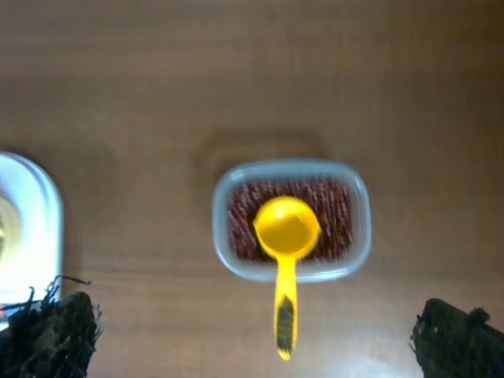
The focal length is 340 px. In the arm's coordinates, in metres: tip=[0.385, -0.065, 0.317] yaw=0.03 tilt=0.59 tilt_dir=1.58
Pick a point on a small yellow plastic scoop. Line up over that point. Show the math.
Small yellow plastic scoop: pixel (287, 226)
Where the gripper would land: (257, 264)
Error right in the picture ≈ 0.032 m
Error up in the picture ≈ 0.040 m
Picture right, in the arm's axes = (cos(yaw), sin(yaw)) = (cos(0.03), sin(0.03)) = (1.000, 0.030)
Picture up, in the arm's axes = (-sin(yaw), cos(yaw)) = (-0.030, 1.000)
Move = error right * picture right + error up * picture up = 0.032 * (1.000, 0.030) + 0.040 * (-0.030, 1.000) = (0.031, 0.041) m
Target = tip + move = (0.385, -0.065) + (0.031, 0.041) = (0.416, -0.024) m
Length of the move = sqrt(0.031^2 + 0.041^2) = 0.051 m
Lined up to begin with (within 0.02 m)? 0.051 >= 0.02, so no
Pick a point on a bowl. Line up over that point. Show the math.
Bowl: pixel (287, 169)
Where the gripper would land: (257, 264)
Error right in the picture ≈ 0.031 m
Error up in the picture ≈ 0.099 m
Picture right, in the arm's axes = (cos(yaw), sin(yaw)) = (cos(0.03), sin(0.03)) = (1.000, 0.030)
Picture up, in the arm's axes = (-sin(yaw), cos(yaw)) = (-0.030, 1.000)
Move = error right * picture right + error up * picture up = 0.031 * (1.000, 0.030) + 0.099 * (-0.030, 1.000) = (0.028, 0.100) m
Target = tip + move = (0.385, -0.065) + (0.028, 0.100) = (0.413, 0.035) m
Length of the move = sqrt(0.028^2 + 0.100^2) = 0.104 m
Lined up to begin with (within 0.02 m)? 0.104 >= 0.02, so no
